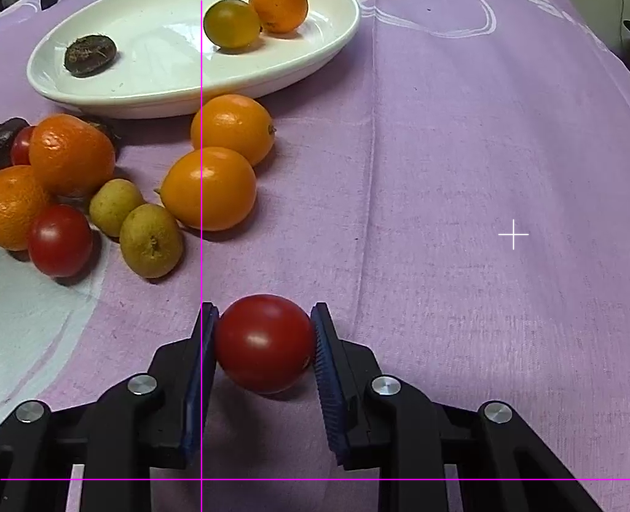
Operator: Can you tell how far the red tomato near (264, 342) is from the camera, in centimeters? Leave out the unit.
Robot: 10.1
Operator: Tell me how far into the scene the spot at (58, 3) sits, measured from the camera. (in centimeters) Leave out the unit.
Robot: 38.0
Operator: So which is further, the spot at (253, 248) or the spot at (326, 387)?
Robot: spot at (253, 248)
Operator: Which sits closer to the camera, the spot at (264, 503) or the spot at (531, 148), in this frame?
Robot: spot at (264, 503)
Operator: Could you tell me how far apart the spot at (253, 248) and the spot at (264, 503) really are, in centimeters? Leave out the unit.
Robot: 9.9
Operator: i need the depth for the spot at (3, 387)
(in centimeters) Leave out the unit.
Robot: 11.0
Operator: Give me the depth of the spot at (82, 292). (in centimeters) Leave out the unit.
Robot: 13.9
